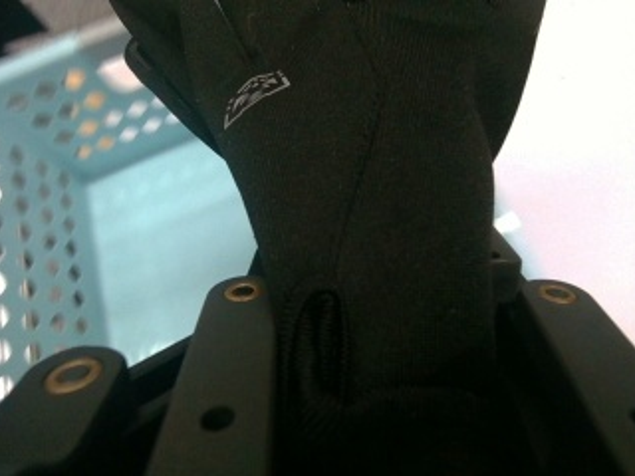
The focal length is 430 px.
- What's the z-distance of the point at x=270, y=145 from the camera (m)? Roughly is fine.
- The distance from the camera to the point at x=270, y=145 is 0.09 metres.
- What's the z-distance of the point at x=20, y=292 from the camera (m)? Roughly is fine.
- The distance from the camera to the point at x=20, y=292 is 0.20 metres.
- What's the z-distance of the point at x=26, y=320 from the camera (m)? Roughly is fine.
- The distance from the camera to the point at x=26, y=320 is 0.20 metres.
- What's the z-distance of the point at x=253, y=141 from the camera (m)? Roughly is fine.
- The distance from the camera to the point at x=253, y=141 is 0.09 metres.
- What's the z-distance of the point at x=322, y=244 from the camera (m)? Roughly is fine.
- The distance from the camera to the point at x=322, y=244 is 0.08 metres.
- What's the z-distance of the point at x=332, y=435 from the camera (m)? Roughly is fine.
- The distance from the camera to the point at x=332, y=435 is 0.07 metres.
- Please compute the straight-line distance between the point at x=20, y=292 and the point at x=270, y=145. Report lengths in m. Roughly is fine.
- The straight-line distance between the point at x=20, y=292 and the point at x=270, y=145 is 0.18 metres.
- How far away from the viewer does the point at x=393, y=310 sit (m)? Roughly is fine.
- The point at x=393, y=310 sits 0.07 metres from the camera.
